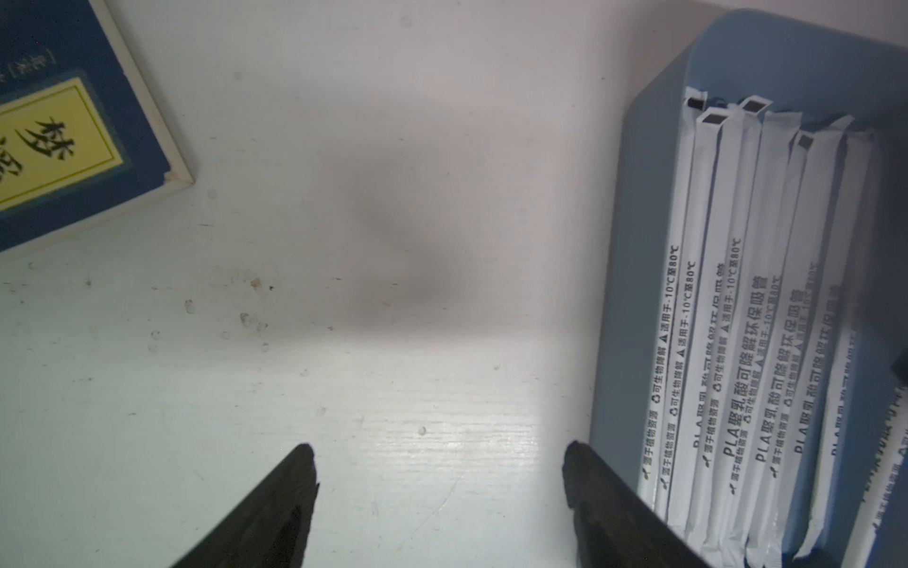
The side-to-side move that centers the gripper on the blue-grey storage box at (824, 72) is 17 cm to the right.
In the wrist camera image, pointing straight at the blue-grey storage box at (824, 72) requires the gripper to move up.
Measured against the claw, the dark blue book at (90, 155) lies left.
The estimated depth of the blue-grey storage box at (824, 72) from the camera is 14 cm.
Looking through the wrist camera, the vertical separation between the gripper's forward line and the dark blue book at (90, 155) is 7 cm up.
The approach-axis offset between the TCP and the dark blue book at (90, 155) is 6 cm.
